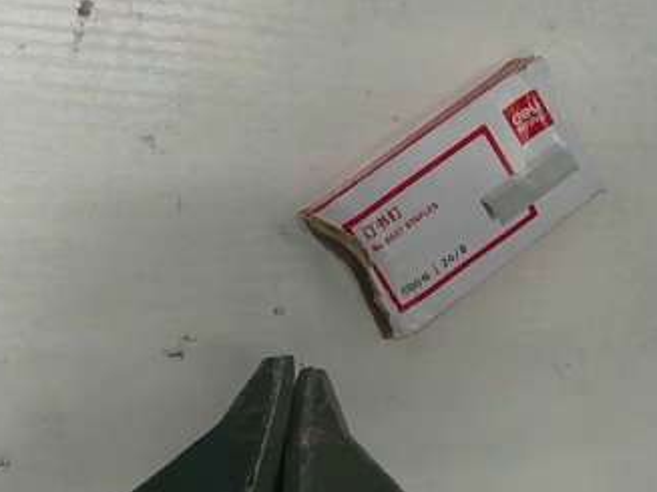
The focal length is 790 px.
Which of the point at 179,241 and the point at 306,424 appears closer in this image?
the point at 306,424

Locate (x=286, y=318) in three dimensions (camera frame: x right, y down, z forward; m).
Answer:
(-0.011, 0.018, 0.197)

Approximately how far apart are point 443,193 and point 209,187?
55 millimetres

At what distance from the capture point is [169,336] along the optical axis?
19.0cm

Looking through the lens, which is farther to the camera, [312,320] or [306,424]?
[312,320]

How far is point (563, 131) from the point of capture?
195 millimetres

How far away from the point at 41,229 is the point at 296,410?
93 mm

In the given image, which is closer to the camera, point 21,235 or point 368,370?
point 21,235

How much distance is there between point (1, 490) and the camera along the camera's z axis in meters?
0.185

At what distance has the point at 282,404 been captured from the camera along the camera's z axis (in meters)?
0.117

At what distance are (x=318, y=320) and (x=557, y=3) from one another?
0.100m

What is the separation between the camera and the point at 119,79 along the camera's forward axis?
7.08 inches

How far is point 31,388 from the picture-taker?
0.184 meters

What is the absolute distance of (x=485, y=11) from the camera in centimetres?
19.9

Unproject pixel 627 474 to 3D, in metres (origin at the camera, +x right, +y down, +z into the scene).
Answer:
(0.088, 0.067, 0.228)

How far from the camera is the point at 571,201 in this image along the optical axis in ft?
0.652

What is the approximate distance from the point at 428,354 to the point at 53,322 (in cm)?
9.5

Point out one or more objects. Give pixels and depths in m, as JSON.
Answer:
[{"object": "white-and-red staple box sleeve", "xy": [447, 217], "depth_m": 0.191}]
